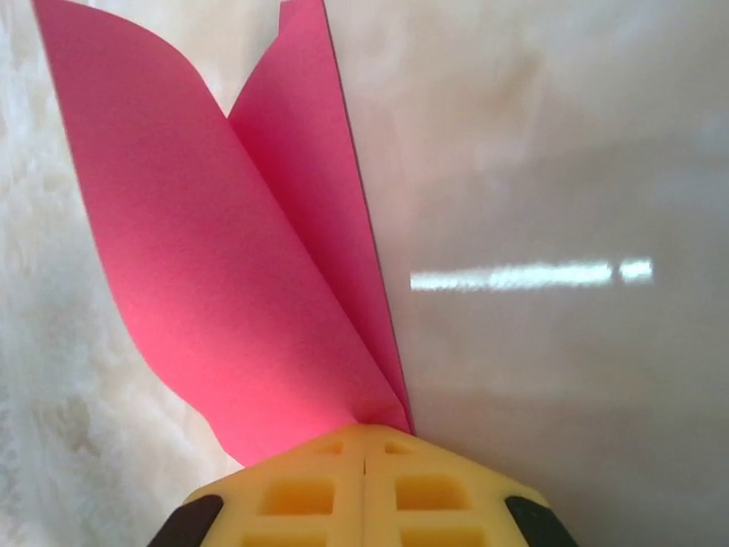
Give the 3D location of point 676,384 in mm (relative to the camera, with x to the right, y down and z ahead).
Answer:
(45, 15, 64)

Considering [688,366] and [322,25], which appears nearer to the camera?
[688,366]

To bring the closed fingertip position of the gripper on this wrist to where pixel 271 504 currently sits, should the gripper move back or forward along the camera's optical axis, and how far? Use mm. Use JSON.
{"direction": "back", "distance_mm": 25}

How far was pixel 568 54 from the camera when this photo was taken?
0.067 meters

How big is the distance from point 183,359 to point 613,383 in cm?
7.8

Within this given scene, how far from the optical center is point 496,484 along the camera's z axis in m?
0.066

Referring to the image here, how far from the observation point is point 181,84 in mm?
92

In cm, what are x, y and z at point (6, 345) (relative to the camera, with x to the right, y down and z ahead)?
(-20.0, 3.8, 24.7)

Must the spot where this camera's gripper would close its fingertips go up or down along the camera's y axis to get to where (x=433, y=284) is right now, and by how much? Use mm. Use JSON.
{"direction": "up", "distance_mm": 34}

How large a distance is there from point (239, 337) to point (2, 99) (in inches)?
8.44

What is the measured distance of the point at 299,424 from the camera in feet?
0.310

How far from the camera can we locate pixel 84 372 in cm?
18.6

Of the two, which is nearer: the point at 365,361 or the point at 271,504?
the point at 271,504

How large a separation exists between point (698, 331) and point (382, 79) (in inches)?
2.68

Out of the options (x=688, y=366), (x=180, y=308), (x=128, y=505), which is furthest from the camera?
(x=128, y=505)

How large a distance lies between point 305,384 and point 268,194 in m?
0.040

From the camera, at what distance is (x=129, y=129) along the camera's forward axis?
8.2 centimetres

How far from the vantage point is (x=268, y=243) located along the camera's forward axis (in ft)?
0.294

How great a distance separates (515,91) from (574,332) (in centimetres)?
4.0

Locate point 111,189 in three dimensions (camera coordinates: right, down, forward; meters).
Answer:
(-0.046, -0.016, 0.080)

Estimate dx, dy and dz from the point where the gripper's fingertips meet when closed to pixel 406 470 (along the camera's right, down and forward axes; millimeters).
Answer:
(6, -5, -23)

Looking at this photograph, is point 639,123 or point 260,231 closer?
point 639,123

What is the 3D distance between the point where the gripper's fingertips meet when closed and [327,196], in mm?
53

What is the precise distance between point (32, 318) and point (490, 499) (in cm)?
23.8

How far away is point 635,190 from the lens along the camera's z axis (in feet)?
0.211

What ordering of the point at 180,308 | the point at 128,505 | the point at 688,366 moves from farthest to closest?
1. the point at 128,505
2. the point at 180,308
3. the point at 688,366

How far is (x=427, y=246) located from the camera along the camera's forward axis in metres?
0.085
